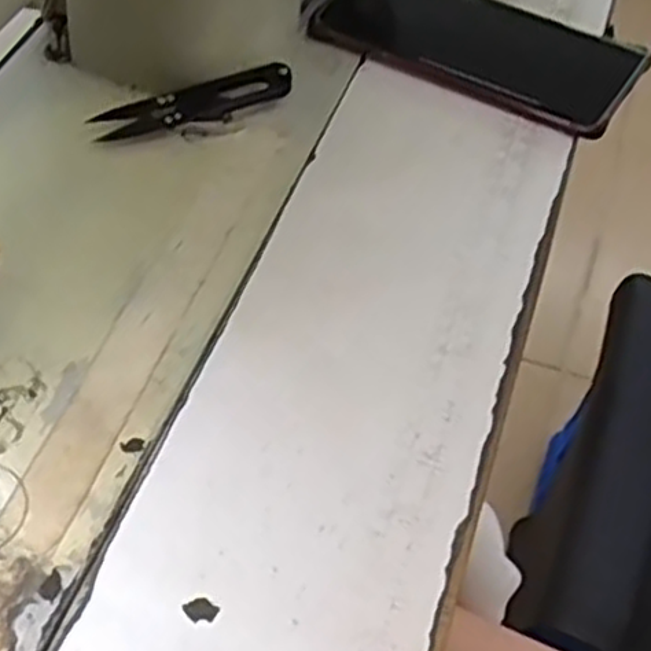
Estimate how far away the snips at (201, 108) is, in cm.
44.5
